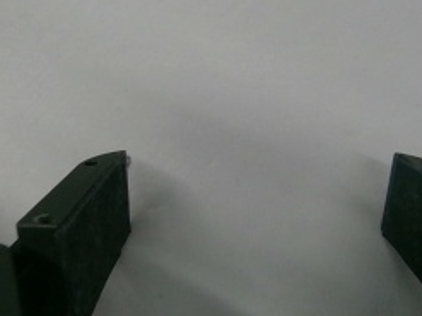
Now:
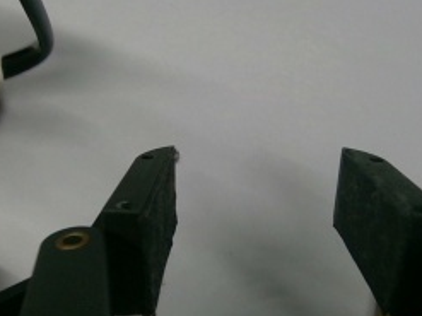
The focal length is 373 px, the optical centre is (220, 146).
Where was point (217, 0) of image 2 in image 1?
[216, 118]
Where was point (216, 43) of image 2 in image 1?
[210, 213]
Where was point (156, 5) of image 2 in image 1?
[110, 126]
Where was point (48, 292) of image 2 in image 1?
on the gripper
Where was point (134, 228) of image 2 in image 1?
on the gripper
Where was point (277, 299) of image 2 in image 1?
out of view
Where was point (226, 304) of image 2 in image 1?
out of view
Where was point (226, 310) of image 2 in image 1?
out of view
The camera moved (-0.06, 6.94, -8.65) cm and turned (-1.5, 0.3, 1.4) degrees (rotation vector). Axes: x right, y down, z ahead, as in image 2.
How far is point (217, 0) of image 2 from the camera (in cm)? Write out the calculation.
Match in image 1: (216, 118)
Lens distortion: small
With the camera's turn undone = (216, 118) rotated by (1.5, -0.3, -1.4) degrees = (213, 108)
Disparity in y = 108 − 0 = 108 px
Pixels from centre = 108 − 146 = -38 px
Depth = (focal length × move down − pixels from centre × move ahead) ÷ disparity = (373 × 6.94 − (-38) × (-8.65)) ÷ 108 = (2588.62 − 328.7) ÷ 108 = 2259.92 ÷ 108 = 20.9 cm
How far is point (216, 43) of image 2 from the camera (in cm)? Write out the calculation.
Match in image 1: (210, 213)
Lens distortion: small
With the camera's turn undone = (210, 213) rotated by (1.5, -0.3, -1.4) degrees = (210, 203)
Disparity in y = 203 − 43 = 160 px
Pixels from centre = 203 − 146 = 57 px
Depth = (focal length × move down − pixels from centre × move ahead) ÷ disparity = (373 × 6.94 − 57 × (-8.65)) ÷ 160 = (2588.62 − (-493.05)) ÷ 160 = 3081.67 ÷ 160 = 19.3 cm
